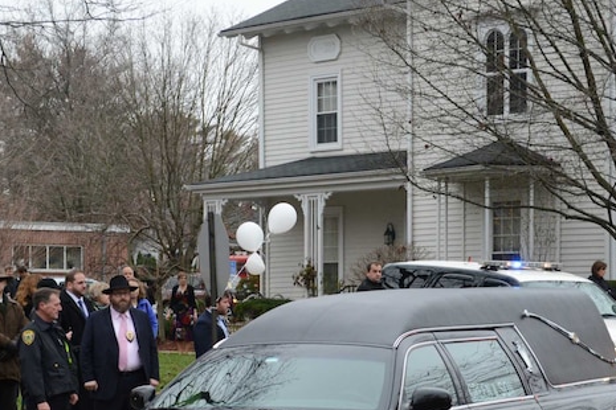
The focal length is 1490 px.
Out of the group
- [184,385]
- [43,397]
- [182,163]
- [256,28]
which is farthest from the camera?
[182,163]

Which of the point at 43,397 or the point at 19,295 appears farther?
the point at 19,295

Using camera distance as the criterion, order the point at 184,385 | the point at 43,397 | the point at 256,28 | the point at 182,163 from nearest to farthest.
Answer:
the point at 184,385
the point at 43,397
the point at 256,28
the point at 182,163

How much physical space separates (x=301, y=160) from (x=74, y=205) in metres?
19.3

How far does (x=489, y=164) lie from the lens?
29.0 m

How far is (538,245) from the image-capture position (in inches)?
1218

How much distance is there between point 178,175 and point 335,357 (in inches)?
1365

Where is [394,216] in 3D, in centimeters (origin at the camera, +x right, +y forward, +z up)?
(206, 3576, -27)

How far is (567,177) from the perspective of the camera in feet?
86.2

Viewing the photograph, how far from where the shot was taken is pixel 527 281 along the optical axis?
18.8 metres

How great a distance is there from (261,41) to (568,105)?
494 inches

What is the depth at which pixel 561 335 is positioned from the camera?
37.5 ft

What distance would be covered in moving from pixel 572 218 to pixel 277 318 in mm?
18033

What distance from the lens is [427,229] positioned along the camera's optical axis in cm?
3381

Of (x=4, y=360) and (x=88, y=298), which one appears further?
(x=88, y=298)

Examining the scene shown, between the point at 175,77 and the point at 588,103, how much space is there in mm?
20483

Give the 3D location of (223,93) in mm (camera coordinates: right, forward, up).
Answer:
(-2676, 47048, 3529)

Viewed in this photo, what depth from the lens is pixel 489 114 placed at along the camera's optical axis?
2704cm

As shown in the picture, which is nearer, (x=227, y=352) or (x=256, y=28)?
(x=227, y=352)

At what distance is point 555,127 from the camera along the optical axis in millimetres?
28106

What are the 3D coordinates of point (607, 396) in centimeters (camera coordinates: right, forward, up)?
(229, 1150, -147)

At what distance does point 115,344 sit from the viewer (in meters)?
13.5

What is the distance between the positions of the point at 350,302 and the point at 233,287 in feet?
96.9
